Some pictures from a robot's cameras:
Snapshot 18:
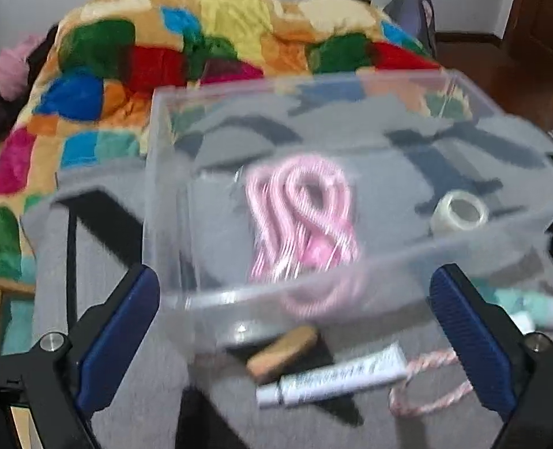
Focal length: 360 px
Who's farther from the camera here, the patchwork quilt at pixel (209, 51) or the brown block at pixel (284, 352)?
The patchwork quilt.
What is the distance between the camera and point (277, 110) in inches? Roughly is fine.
Approx. 10 in.
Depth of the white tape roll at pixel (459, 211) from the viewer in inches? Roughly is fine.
Approx. 9 in.
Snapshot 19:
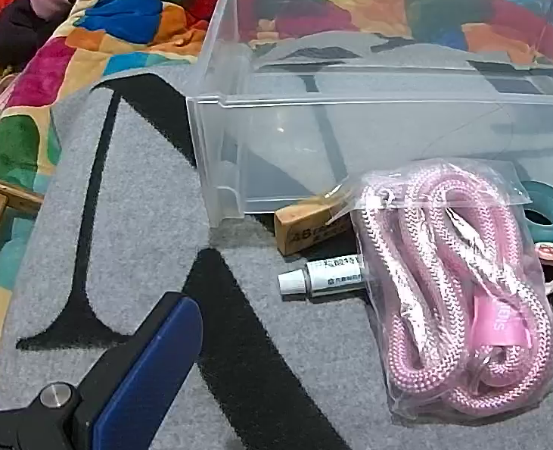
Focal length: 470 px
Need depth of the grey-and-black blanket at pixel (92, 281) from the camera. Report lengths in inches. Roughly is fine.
Approx. 8 in.
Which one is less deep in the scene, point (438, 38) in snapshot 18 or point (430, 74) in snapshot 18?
Point (430, 74) in snapshot 18.
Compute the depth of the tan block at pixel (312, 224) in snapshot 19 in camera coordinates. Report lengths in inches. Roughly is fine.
Approx. 8 in.
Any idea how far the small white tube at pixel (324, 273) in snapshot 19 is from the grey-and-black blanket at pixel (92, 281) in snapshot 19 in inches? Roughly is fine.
Approx. 4 in.
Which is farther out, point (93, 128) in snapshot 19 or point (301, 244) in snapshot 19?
Point (93, 128) in snapshot 19.
